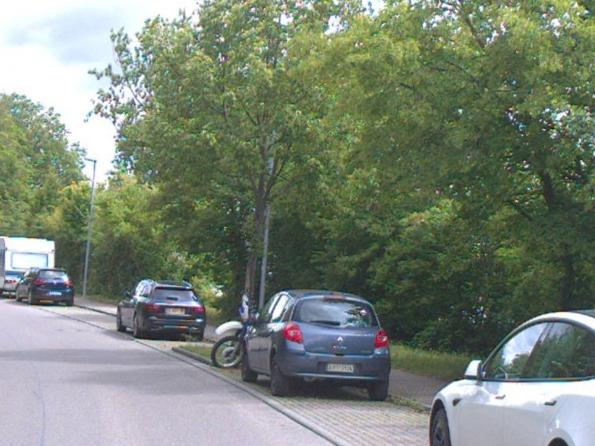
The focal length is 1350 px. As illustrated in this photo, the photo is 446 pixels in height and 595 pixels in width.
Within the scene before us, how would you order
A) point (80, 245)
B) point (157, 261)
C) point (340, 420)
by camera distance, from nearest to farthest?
1. point (340, 420)
2. point (157, 261)
3. point (80, 245)

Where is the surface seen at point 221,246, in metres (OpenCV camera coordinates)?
(-2.46, 0.72, 43.71)

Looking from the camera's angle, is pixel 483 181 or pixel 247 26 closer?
pixel 483 181

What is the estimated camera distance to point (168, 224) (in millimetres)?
46389

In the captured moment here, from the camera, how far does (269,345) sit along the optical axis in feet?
62.8

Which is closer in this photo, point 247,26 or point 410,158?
point 410,158

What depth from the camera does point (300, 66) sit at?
87.1ft

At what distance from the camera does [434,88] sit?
20.8m

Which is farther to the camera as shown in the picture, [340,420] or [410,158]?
[410,158]

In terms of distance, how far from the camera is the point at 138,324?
34.9 metres

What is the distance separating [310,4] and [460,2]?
5392 millimetres

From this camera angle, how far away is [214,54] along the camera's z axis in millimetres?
28317

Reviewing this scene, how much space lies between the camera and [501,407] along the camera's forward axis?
915cm

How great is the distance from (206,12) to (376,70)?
27.7 ft

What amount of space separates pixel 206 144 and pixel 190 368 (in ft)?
15.2

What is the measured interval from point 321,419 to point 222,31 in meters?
13.6

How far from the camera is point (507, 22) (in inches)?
715

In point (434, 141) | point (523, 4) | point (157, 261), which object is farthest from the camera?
point (157, 261)

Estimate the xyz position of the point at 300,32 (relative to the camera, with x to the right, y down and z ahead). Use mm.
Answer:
(65, -3705, 27870)

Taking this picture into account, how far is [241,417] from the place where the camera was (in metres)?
16.5

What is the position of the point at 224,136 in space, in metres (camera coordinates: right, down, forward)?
(-1.47, -1.66, 27.30)

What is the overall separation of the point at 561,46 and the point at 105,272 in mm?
44471

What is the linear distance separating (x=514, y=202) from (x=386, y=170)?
8.62 feet
